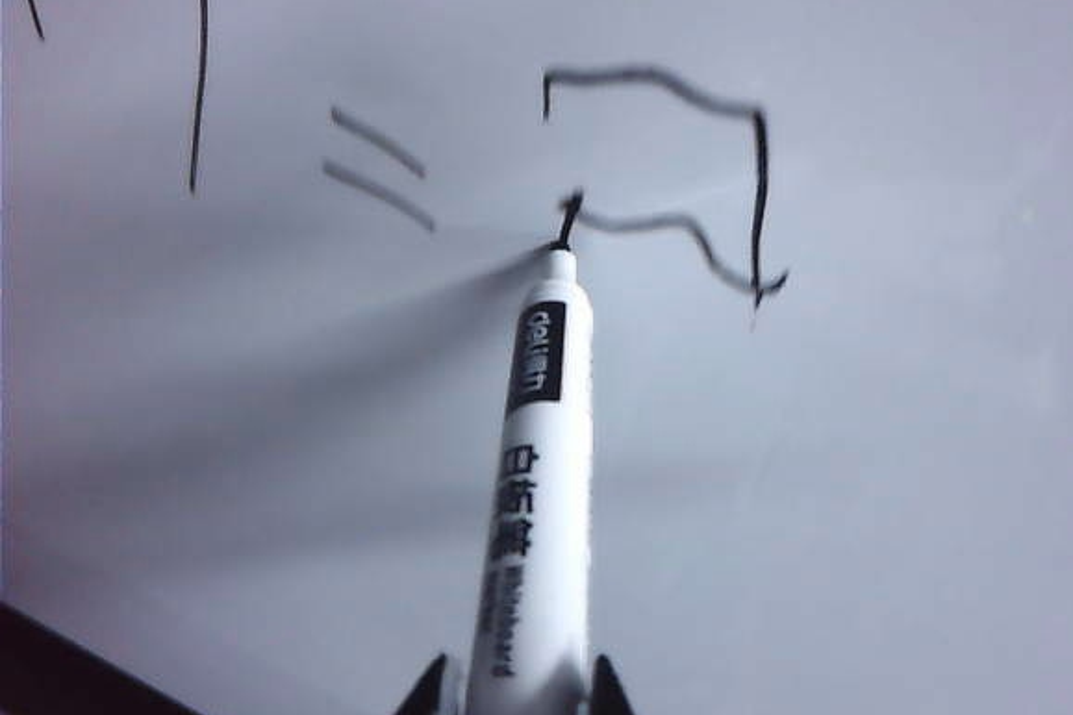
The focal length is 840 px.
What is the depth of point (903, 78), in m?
0.145
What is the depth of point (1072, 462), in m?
0.169
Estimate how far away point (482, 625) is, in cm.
10.9
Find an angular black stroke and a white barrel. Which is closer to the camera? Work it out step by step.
Angular black stroke: at (636, 71), depth ~ 16.0 cm
White barrel: at (529, 667), depth ~ 10.2 cm
Compare the depths: 10.2 < 16.0
Closer to the camera: white barrel
